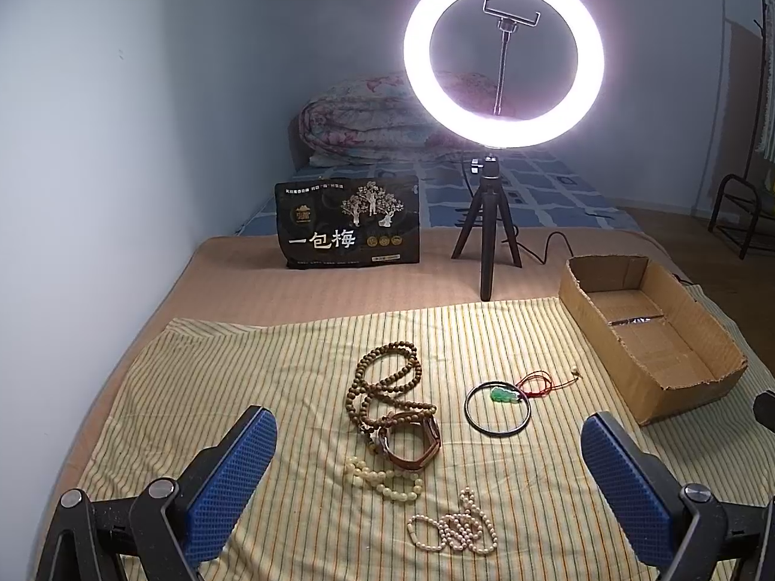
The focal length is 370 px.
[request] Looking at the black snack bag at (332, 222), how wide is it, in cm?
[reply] 14.6 cm.
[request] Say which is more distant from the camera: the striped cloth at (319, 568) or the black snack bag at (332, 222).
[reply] The black snack bag.
